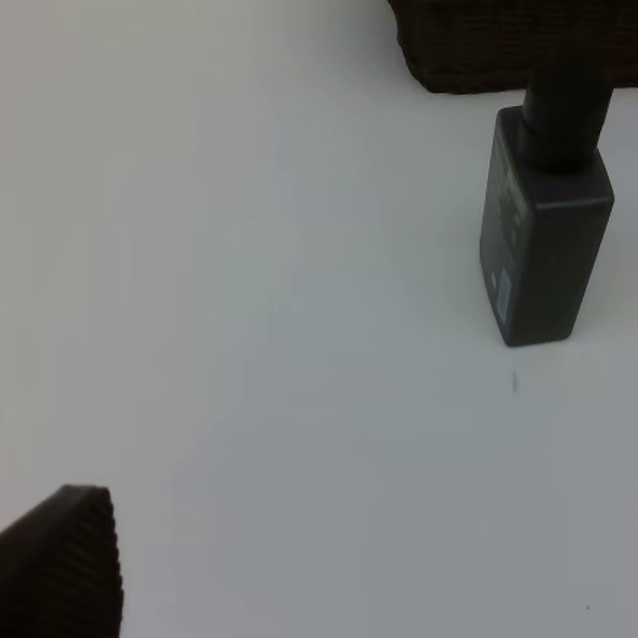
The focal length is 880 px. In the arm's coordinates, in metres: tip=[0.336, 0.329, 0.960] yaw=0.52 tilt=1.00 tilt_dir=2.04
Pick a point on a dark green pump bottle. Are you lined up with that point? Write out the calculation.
Dark green pump bottle: at (545, 239)
Where the gripper would land, going straight down: below the picture
Gap right in the picture ≈ 0.070 m
Gap up in the picture ≈ 0.169 m
Picture right, in the arm's axes = (cos(yaw), sin(yaw)) = (cos(0.52), sin(0.52)) = (0.868, 0.497)
Picture up, in the arm's axes = (-sin(yaw), cos(yaw)) = (-0.497, 0.868)
Move = gap right × picture right + gap up × picture up = 0.070 × (0.868, 0.497) + 0.169 × (-0.497, 0.868) = (-0.023, 0.181) m
New position = tip + move = (0.336, 0.329) + (-0.023, 0.181) = (0.313, 0.510) m
Length of the move = √((-0.023)² + 0.181²) = 0.182 m
Lined up (within 0.02 m)? 0.182 ≥ 0.02, so no
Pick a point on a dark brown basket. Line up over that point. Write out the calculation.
Dark brown basket: at (615, 28)
Where the gripper would land, going straight down: below the picture
Gap right in the picture ≈ 0.133 m
Gap up in the picture ≈ 0.339 m
Picture right, in the arm's axes = (cos(yaw), sin(yaw)) = (cos(0.52), sin(0.52)) = (0.868, 0.497)
Picture up, in the arm's axes = (-sin(yaw), cos(yaw)) = (-0.497, 0.868)
Move = gap right × picture right + gap up × picture up = 0.133 × (0.868, 0.497) + 0.339 × (-0.497, 0.868) = (-0.053, 0.360) m
New position = tip + move = (0.336, 0.329) + (-0.053, 0.360) = (0.283, 0.689) m
Length of the move = √((-0.053)² + 0.360²) = 0.364 m
Lined up before the move (within 0.02 m)? 0.364 ≥ 0.02, so no
